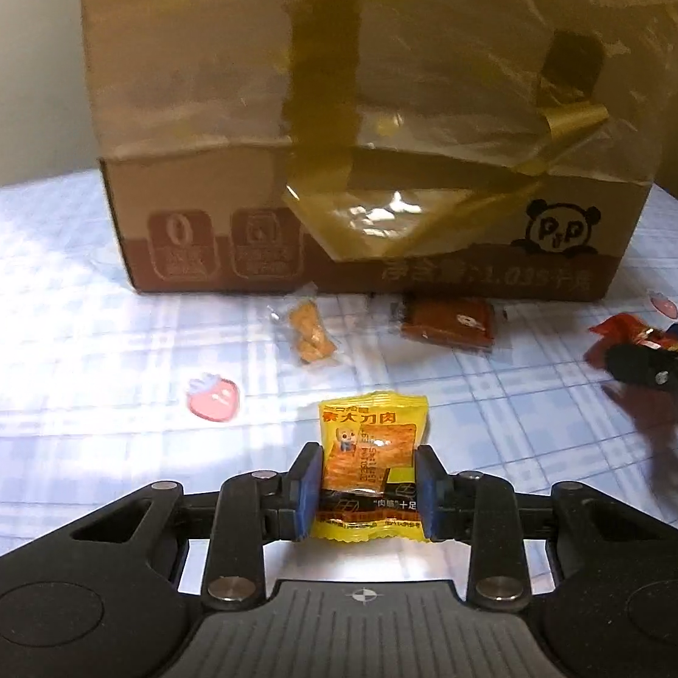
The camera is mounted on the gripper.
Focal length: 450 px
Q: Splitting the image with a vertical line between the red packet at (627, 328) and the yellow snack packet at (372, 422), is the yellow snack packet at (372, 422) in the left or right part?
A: left
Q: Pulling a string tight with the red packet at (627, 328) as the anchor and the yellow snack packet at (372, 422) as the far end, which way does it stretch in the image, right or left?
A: left
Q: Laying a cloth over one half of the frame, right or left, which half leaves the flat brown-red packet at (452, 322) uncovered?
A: left
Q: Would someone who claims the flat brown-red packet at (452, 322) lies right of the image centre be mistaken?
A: no
